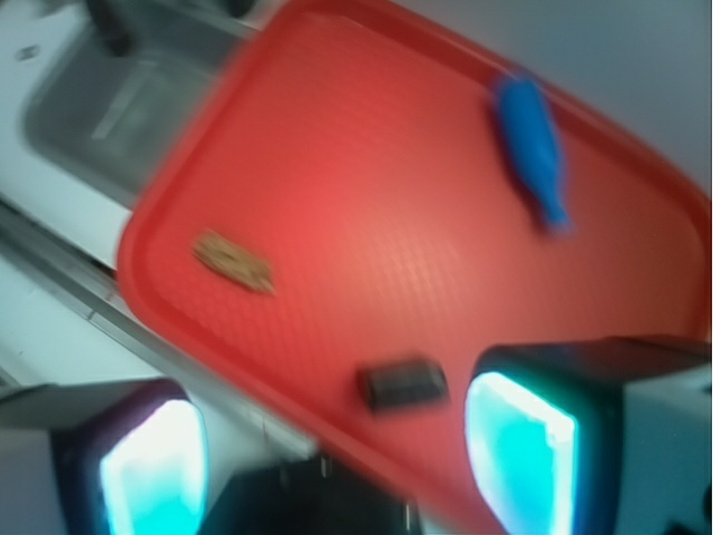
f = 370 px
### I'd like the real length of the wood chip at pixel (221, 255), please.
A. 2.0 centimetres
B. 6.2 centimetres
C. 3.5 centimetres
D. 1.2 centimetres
B. 6.2 centimetres

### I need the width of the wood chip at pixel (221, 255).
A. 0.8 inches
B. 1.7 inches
A. 0.8 inches

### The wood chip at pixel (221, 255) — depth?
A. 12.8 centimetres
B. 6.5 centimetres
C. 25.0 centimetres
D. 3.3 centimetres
C. 25.0 centimetres

